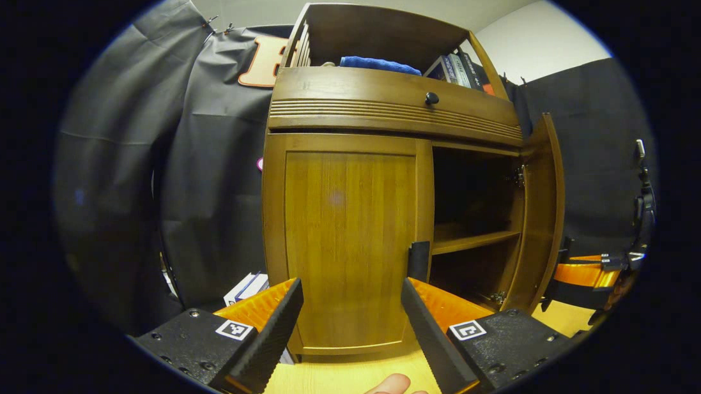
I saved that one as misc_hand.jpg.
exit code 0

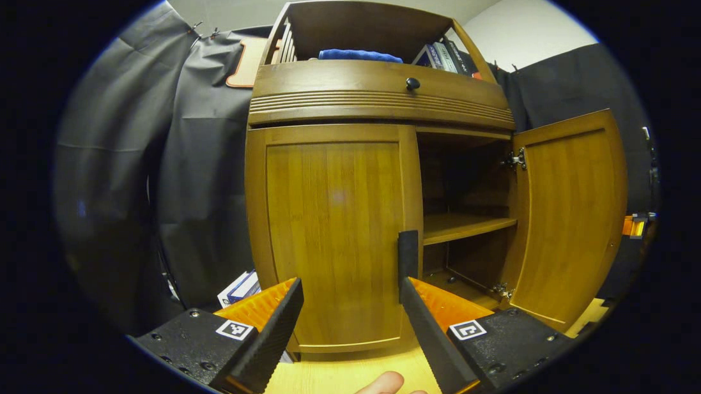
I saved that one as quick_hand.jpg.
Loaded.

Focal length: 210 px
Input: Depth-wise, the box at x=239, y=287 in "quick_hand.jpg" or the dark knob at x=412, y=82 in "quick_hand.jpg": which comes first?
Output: dark knob
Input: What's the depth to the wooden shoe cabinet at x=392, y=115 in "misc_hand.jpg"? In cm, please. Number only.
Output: 30.2
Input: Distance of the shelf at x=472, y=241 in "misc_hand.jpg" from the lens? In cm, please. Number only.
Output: 36.3
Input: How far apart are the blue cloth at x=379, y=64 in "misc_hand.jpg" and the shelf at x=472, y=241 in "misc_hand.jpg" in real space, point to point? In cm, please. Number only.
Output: 45.2
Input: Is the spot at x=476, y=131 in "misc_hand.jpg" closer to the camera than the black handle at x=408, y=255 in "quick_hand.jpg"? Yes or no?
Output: no
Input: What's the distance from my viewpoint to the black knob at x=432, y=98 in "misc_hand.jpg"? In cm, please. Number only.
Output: 29.6
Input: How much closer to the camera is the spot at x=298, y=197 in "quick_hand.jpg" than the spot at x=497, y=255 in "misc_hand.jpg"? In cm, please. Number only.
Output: 15.5
